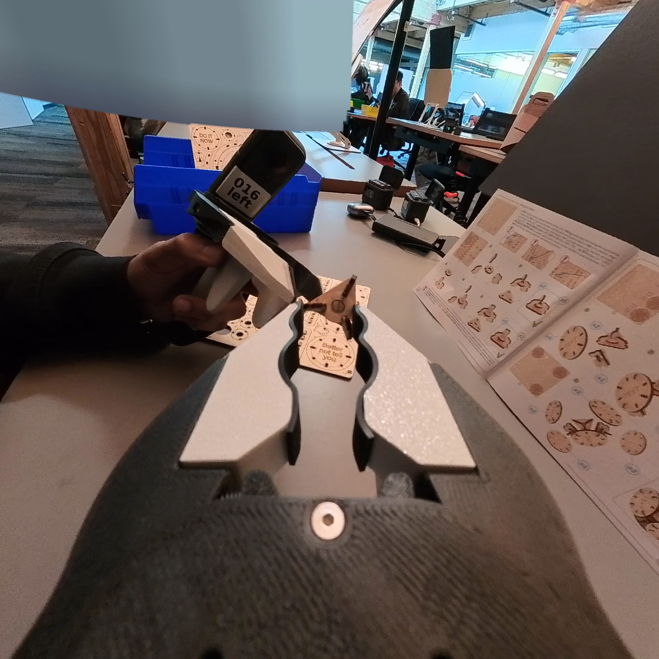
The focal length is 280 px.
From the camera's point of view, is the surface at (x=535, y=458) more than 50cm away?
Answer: Nope
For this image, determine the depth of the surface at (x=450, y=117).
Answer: 219.6cm
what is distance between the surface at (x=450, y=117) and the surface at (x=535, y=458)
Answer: 276.4cm
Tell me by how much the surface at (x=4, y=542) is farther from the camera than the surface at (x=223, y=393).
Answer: 7.7cm
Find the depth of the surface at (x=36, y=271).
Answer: 22.2cm
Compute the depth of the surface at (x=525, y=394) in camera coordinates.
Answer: 27.7cm
